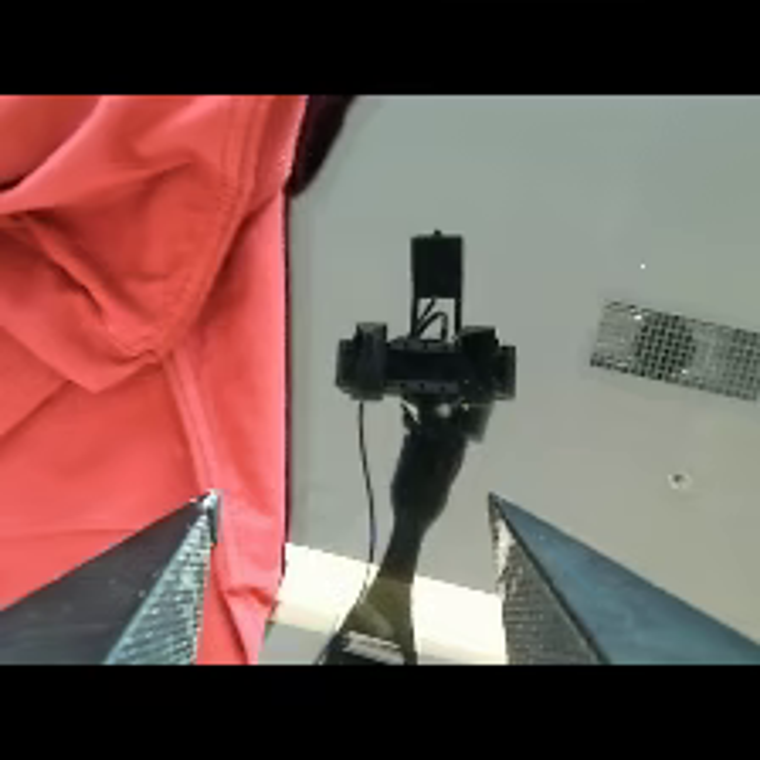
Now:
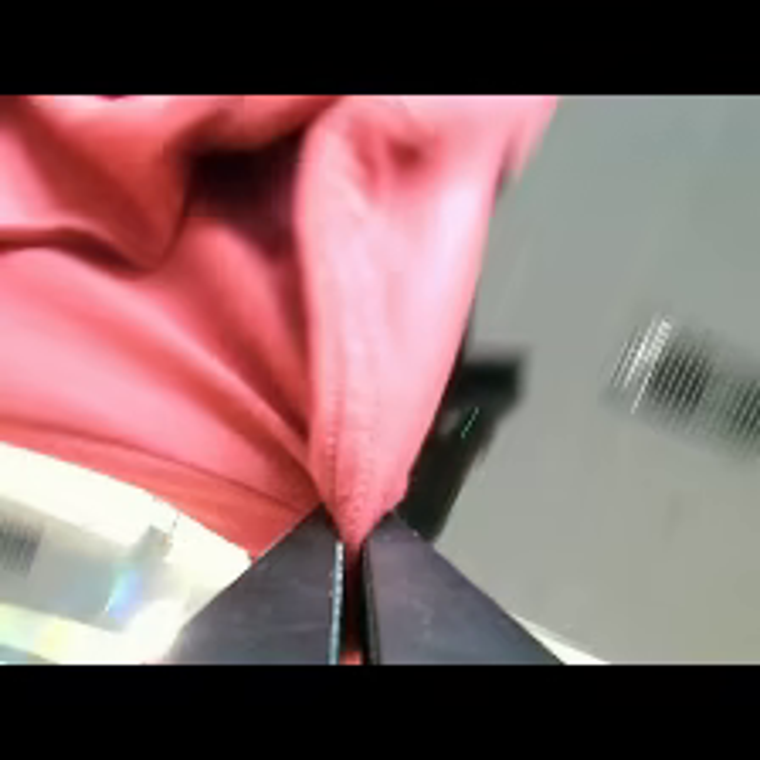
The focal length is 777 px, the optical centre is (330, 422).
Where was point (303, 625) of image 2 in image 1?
on the gripper
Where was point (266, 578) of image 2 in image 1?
on the gripper
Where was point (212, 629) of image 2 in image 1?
on the gripper
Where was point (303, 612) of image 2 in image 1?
on the gripper
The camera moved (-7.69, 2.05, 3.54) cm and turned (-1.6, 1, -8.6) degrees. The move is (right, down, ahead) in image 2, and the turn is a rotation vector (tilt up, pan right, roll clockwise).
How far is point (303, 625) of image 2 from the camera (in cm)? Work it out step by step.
Same point in image 1: it moves with the camera, so can't triangulate
Depth ≈ 11.0 cm
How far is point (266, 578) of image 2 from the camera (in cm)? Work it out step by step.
Same point in image 1: it moves with the camera, so can't triangulate
Depth ≈ 12.5 cm
